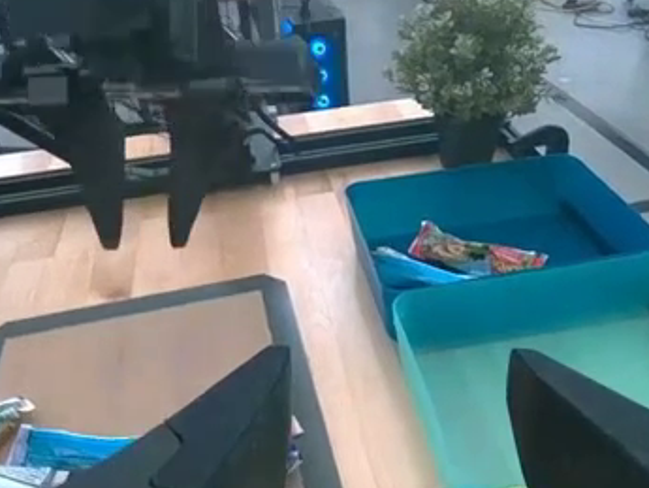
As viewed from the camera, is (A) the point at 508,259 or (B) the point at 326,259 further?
(B) the point at 326,259

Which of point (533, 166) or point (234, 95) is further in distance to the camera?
point (533, 166)

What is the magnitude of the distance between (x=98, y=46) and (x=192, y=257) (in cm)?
38.2

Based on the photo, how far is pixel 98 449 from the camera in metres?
0.43

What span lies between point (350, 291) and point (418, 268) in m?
0.08

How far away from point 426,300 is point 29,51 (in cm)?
32.4

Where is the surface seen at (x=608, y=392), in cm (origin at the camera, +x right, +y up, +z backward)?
(3.9, -2.0, -8.0)

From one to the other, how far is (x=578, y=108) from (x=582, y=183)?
249.7cm

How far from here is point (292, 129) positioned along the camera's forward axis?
900 mm

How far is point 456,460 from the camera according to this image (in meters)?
0.43

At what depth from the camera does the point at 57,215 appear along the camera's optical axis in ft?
2.49

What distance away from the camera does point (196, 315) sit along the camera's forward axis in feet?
1.92

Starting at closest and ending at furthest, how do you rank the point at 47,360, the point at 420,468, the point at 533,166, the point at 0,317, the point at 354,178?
the point at 420,468, the point at 47,360, the point at 0,317, the point at 533,166, the point at 354,178

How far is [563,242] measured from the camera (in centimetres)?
63.2

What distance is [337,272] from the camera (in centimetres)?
62.6

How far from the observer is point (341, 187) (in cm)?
76.6

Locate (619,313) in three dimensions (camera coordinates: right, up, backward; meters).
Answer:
(0.263, -0.062, -0.529)
